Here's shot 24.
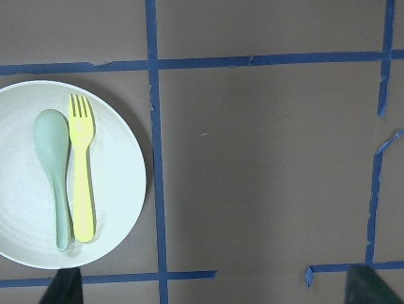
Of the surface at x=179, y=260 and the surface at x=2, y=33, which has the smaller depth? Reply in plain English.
Looking at the surface at x=179, y=260 and the surface at x=2, y=33, the camera sits closer to the surface at x=2, y=33.
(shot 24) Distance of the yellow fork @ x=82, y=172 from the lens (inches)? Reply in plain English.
The distance from the camera to the yellow fork @ x=82, y=172 comes out to 17.9 in.
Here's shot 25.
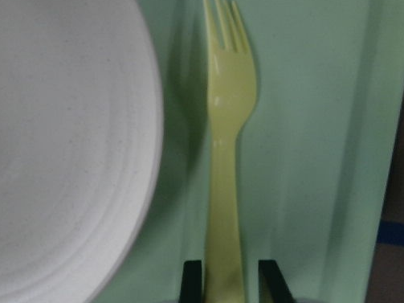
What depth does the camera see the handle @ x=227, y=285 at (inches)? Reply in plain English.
Along the camera's viewing axis, the handle @ x=227, y=285 is 6.4 in out.
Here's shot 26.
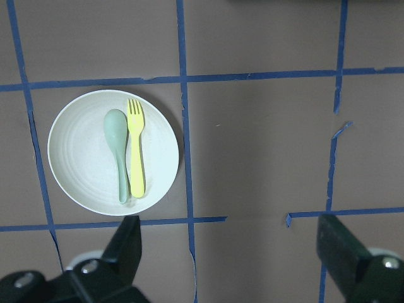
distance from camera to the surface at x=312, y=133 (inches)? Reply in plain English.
The surface at x=312, y=133 is at a depth of 18.6 in.
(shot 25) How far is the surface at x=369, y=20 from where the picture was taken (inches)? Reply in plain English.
The distance from the camera to the surface at x=369, y=20 is 6.0 in.
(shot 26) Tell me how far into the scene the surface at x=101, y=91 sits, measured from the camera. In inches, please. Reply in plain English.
The camera is separated from the surface at x=101, y=91 by 16.8 in.
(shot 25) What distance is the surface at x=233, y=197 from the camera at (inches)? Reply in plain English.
The camera sees the surface at x=233, y=197 at a depth of 6.3 in.
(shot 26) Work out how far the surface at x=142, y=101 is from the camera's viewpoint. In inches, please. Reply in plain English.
The distance from the camera to the surface at x=142, y=101 is 17.2 in.
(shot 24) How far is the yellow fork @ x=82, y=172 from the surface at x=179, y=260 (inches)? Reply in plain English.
The straight-line distance between the yellow fork @ x=82, y=172 and the surface at x=179, y=260 is 5.8 in.
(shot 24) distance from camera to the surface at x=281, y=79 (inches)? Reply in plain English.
The surface at x=281, y=79 sits 18.0 in from the camera.
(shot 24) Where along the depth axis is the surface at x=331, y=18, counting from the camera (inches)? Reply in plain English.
The surface at x=331, y=18 sits 17.6 in from the camera.
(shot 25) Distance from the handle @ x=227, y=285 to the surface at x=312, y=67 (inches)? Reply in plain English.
Taking depth into account, the surface at x=312, y=67 and the handle @ x=227, y=285 are 4.0 in apart.
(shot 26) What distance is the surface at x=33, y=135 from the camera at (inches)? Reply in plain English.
The distance between the lens and the surface at x=33, y=135 is 18.2 in.
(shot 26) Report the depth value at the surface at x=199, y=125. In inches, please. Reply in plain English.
The depth of the surface at x=199, y=125 is 18.3 in.
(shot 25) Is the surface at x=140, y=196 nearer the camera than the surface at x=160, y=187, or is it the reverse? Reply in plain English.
Of the surface at x=140, y=196 and the surface at x=160, y=187, the one in front from the camera's view is the surface at x=140, y=196.
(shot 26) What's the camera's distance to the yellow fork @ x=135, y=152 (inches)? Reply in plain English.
The yellow fork @ x=135, y=152 sits 18.2 in from the camera.
